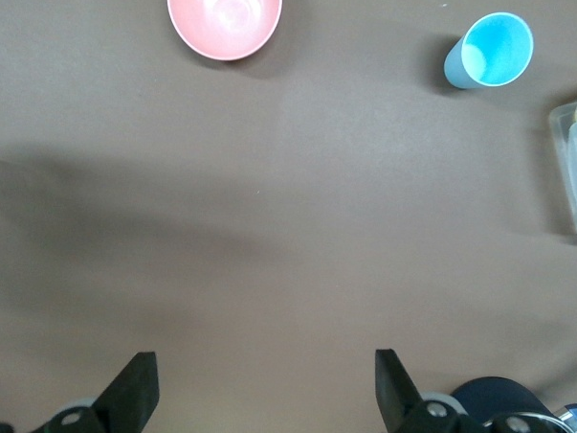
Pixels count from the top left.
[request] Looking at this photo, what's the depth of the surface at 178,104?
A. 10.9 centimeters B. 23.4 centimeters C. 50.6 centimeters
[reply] C
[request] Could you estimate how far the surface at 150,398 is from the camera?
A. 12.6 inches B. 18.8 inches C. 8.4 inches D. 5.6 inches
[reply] D
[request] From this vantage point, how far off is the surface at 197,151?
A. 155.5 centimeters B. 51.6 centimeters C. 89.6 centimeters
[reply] B
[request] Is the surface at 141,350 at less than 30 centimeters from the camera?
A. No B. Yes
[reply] A
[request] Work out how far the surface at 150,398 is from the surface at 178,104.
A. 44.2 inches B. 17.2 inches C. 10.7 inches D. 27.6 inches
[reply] B
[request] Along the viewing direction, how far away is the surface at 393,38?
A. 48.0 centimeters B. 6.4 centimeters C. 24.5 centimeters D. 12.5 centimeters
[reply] A
